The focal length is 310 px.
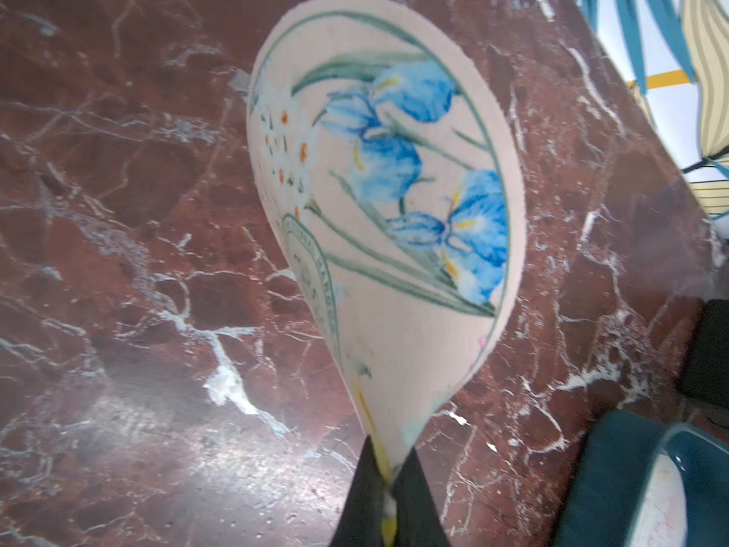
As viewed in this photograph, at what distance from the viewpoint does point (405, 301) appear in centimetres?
7.3

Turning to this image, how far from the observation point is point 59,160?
180 mm

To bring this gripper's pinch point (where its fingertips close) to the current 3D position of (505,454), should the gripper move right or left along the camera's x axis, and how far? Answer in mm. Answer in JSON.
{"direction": "right", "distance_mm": 135}

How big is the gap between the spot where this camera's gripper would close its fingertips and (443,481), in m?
0.230

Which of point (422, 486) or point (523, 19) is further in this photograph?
point (523, 19)

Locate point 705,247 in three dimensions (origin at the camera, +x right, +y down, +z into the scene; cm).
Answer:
(49.4, -3.5, 40.6)

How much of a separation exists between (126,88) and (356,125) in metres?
0.191

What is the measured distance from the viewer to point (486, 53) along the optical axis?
10.50 inches

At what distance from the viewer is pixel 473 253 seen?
71mm

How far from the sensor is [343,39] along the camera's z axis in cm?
7.0

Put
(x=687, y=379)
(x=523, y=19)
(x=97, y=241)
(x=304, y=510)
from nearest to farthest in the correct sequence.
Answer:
(x=97, y=241)
(x=304, y=510)
(x=523, y=19)
(x=687, y=379)

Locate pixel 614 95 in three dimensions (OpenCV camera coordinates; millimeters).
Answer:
(284, -189, 325)

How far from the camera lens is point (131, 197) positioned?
0.191 meters

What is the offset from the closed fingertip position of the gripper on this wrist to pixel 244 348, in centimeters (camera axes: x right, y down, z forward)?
(-8.8, -0.2, 12.0)

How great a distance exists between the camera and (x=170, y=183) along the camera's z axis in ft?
0.646

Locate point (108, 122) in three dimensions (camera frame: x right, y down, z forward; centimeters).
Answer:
(-14.5, -8.1, 18.6)

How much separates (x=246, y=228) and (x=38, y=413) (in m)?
0.145

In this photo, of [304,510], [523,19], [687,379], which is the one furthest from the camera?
[687,379]

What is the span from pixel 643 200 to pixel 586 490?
1.058ft

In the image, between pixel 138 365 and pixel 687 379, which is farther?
pixel 687 379

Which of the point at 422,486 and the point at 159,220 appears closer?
the point at 422,486

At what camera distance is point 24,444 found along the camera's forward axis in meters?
0.182

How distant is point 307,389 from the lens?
23.1 centimetres

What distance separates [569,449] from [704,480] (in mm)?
237

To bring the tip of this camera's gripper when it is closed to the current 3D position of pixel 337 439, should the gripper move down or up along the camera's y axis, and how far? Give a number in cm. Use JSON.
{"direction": "down", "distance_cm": 7.0}

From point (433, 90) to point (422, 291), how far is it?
0.043m

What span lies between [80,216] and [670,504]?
629 millimetres
